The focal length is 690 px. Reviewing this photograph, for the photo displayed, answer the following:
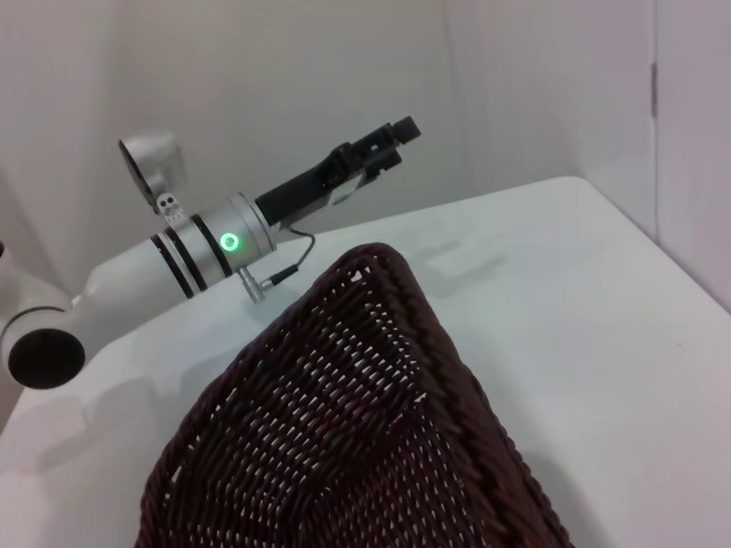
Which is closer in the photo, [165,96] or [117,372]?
[117,372]

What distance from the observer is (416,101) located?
3.874 ft

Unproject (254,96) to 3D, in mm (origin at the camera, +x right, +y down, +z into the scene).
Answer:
(-193, -290, 1124)

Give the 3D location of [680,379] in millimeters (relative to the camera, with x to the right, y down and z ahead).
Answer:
(224, 76, 510)

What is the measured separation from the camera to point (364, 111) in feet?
3.846

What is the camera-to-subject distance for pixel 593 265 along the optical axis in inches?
26.22

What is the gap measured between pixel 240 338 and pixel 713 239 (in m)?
0.467

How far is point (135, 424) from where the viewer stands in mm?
663

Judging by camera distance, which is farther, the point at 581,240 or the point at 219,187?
the point at 219,187

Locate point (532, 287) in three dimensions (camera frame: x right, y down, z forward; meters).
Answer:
(0.152, 0.011, 0.661)

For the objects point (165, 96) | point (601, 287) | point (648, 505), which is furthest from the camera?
point (165, 96)

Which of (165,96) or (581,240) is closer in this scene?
(581,240)

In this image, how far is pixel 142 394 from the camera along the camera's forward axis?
70.4 centimetres

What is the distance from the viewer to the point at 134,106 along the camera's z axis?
1.092 meters

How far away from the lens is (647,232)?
2.213ft

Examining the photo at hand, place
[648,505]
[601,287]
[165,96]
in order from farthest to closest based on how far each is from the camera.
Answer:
1. [165,96]
2. [601,287]
3. [648,505]

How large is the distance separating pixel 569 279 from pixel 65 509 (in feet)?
1.602

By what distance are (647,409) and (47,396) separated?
23.50 inches

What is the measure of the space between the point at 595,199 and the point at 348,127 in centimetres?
52.6

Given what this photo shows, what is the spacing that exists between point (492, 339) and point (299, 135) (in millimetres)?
681

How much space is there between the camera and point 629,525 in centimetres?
41.6

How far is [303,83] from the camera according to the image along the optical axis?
1.128m

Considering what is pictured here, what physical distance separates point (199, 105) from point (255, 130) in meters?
0.097
